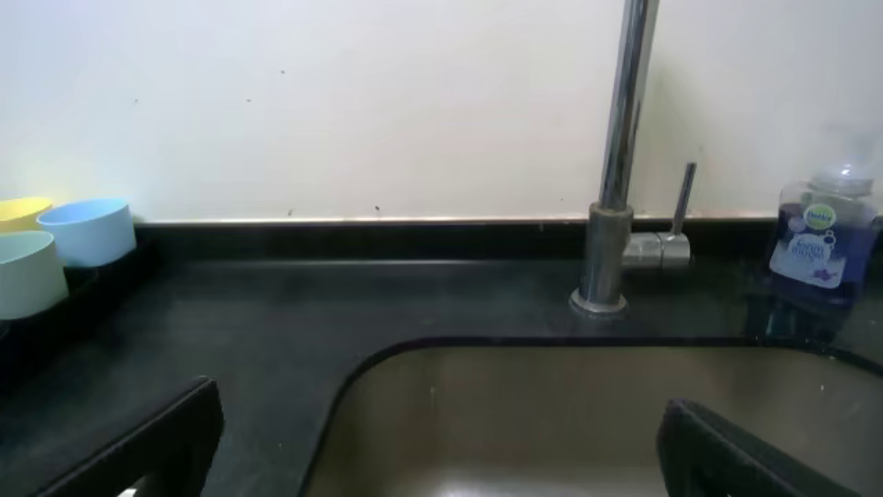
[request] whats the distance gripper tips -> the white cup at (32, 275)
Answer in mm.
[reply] The white cup at (32, 275) is 426 mm away.
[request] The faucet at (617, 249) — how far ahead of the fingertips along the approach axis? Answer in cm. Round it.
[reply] Around 27 cm forward.
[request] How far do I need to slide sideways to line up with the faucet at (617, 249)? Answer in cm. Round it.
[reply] Maybe 14 cm right.
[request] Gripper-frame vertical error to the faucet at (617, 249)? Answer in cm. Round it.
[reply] You'd move 10 cm down.
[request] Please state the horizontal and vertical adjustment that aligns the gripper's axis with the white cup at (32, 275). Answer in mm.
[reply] Go 336 mm left and 113 mm down.
